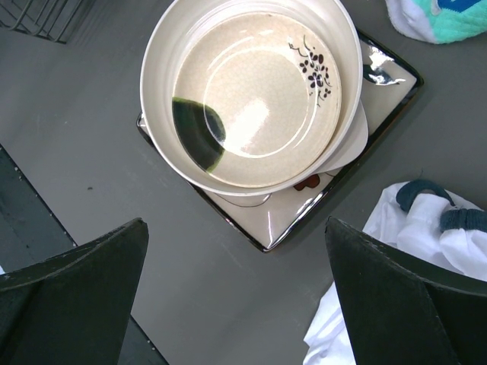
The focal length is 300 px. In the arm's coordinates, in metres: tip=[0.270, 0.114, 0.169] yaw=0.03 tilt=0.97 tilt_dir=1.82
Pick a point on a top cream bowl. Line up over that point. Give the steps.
Top cream bowl: pixel (188, 19)
Going straight down, the gripper lands at: (281, 215)
Gap right in the picture ≈ -0.080 m
Gap up in the picture ≈ 0.181 m
Picture right, in the arm's axes = (cos(yaw), sin(yaw)) = (cos(0.03), sin(0.03)) = (1.000, 0.030)
Picture up, in the arm's axes = (-sin(yaw), cos(yaw)) = (-0.030, 1.000)
Move = gap right · picture right + gap up · picture up = -0.080 · (1.000, 0.030) + 0.181 · (-0.030, 1.000) = (-0.085, 0.179) m
New position = tip + move = (0.270, 0.114) + (-0.085, 0.179) = (0.185, 0.293) m
Length of the move = √((-0.085)² + 0.179²) = 0.198 m
Lined up to begin with (within 0.02 m)? 0.198 ≥ 0.02, so no
